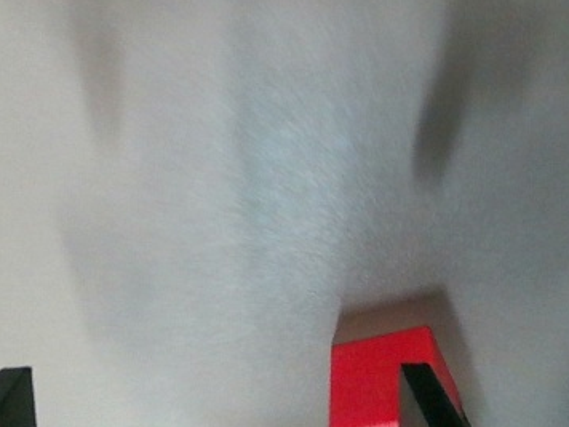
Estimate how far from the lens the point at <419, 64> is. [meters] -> 0.158 meters.
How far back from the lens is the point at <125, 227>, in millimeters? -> 201 millimeters.
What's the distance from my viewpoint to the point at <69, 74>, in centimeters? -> 16.8 centimeters.
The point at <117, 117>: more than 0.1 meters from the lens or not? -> Yes.
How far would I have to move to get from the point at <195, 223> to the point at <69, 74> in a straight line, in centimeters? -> 6.0 centimeters.
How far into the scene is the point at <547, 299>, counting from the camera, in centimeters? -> 20.4 centimeters.
